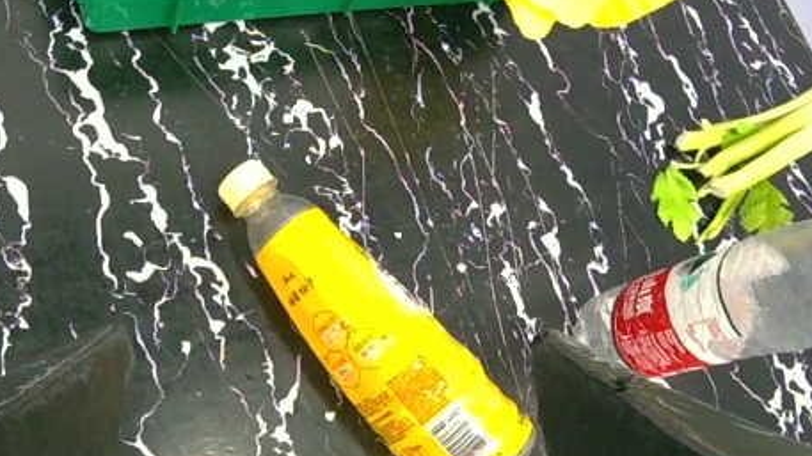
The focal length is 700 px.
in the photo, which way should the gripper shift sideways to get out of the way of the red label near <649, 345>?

left

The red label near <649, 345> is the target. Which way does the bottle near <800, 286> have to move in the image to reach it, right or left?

left

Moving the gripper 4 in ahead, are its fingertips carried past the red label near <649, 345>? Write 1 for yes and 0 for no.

0

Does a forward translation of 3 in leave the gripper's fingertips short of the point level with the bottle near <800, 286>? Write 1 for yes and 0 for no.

1

